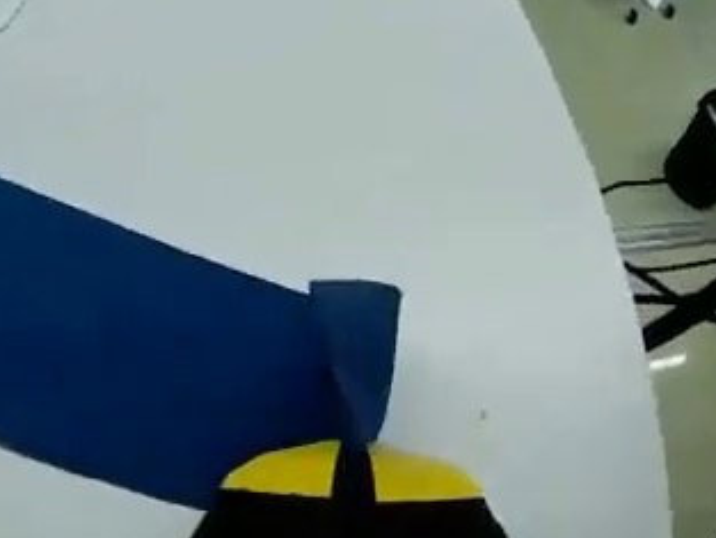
Operator: Which of the surface at <309, 3> and the surface at <200, 133> is at the front, depth-wise?
Robot: the surface at <200, 133>
Operator: Could you tell me how far apart the surface at <611, 182> and the surface at <110, 266> really are? Round it.
Robot: 133 centimetres
Operator: Check: the surface at <110, 266> nearer than 10 centimetres to camera? (Y/N)
Robot: N
Operator: Estimate the distance from the camera to the surface at <541, 422>. Round it.
Robot: 20 centimetres
Operator: By how much does the camera's distance to the surface at <698, 33> exceed its distance to the surface at <90, 358>? Round it.
Robot: 148 centimetres
Operator: Given 91 centimetres, is the surface at <611, 182> nearer the camera than that? (Y/N)
Robot: N
